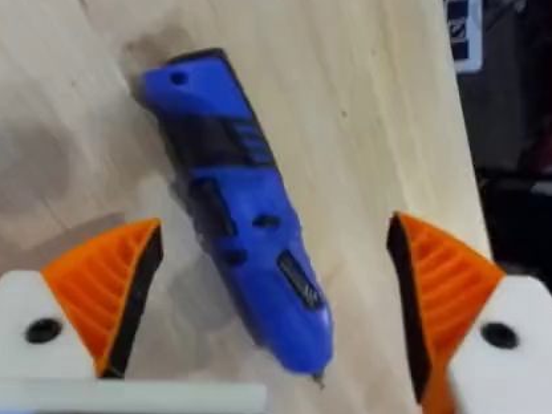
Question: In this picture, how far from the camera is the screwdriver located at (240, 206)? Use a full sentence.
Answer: The picture puts the screwdriver located at (240, 206) at a depth of 23.7cm.

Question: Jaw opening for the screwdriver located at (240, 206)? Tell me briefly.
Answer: The screwdriver located at (240, 206) has a width of 5.1cm.

